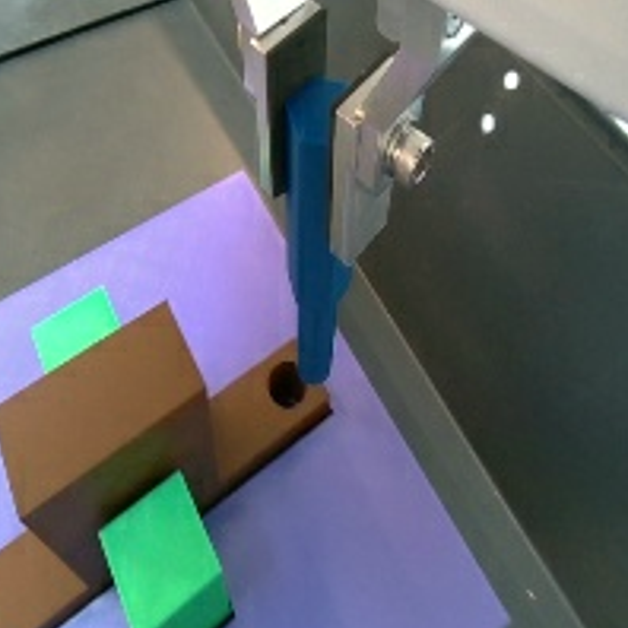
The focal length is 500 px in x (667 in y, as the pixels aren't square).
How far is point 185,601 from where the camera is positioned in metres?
0.155

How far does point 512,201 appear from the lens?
255 millimetres

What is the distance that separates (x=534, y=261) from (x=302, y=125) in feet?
0.527

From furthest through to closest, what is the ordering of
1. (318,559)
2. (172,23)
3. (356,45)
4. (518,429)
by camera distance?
(172,23)
(356,45)
(518,429)
(318,559)

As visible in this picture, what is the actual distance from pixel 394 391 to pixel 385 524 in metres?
0.097

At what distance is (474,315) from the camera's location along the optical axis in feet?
0.936

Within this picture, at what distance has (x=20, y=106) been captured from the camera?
15.31 inches

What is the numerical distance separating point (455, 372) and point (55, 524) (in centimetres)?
22.6

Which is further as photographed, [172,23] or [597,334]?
[172,23]

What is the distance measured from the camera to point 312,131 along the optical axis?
0.140m

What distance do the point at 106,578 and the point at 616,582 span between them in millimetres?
238

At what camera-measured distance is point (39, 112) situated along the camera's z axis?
0.388 m

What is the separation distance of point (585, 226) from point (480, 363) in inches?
3.25

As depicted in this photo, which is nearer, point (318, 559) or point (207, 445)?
point (207, 445)

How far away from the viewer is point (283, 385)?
0.828 ft

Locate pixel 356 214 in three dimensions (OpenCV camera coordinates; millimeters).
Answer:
(12, -21, 139)

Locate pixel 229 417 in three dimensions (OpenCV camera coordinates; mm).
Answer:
(-39, 36, 230)

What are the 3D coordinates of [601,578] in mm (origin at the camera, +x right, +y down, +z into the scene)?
(144, 100, 254)

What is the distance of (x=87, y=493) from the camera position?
0.150 meters

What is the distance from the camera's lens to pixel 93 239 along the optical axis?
342mm

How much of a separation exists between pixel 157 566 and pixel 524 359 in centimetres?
19.9

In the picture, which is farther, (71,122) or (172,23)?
(172,23)

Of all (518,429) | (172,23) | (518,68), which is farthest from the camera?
(172,23)
